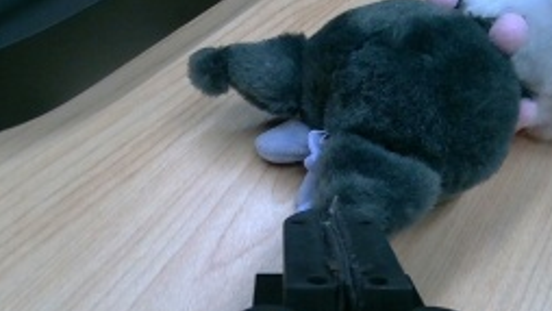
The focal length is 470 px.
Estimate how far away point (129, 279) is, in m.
0.140
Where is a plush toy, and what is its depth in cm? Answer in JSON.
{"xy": [394, 90], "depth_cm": 12.3}
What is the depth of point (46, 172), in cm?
16.4
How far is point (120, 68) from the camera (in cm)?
19.6
